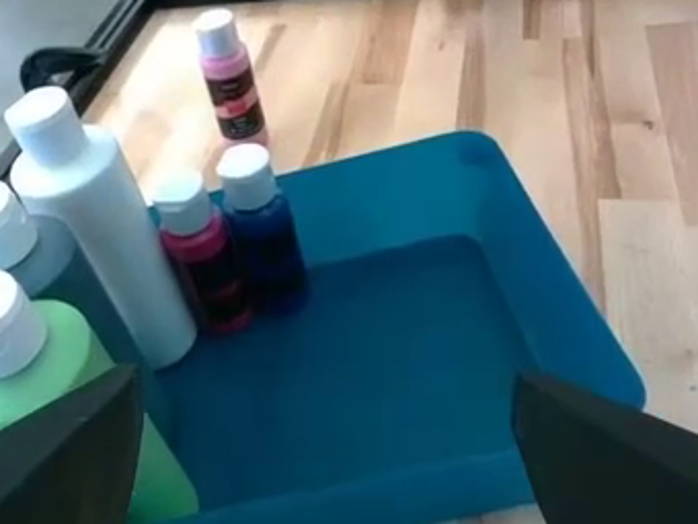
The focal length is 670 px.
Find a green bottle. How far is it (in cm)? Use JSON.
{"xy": [23, 344], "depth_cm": 20.4}
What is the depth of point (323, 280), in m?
0.396
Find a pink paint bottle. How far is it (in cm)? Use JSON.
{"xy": [224, 54], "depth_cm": 44.0}
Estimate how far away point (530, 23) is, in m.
0.533
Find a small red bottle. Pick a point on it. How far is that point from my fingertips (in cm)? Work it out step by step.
Where the fingertips would meet: pixel (330, 395), depth: about 11.0 cm
Small red bottle: pixel (191, 225), depth: about 32.2 cm
Forward = object depth - fingertip depth = 32.2 - 11.0 = 21.2 cm
Right of the fingertips: about -4.7 cm
Down from the fingertips: about -4.5 cm
Straight-line distance = sqrt(forward^2 + right^2 + down^2) = sqrt(21.2^2 + (-4.7)^2 + (-4.5)^2) = 22.2 cm
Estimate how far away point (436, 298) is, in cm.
37.0
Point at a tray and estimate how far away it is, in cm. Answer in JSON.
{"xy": [341, 444], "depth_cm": 32.4}
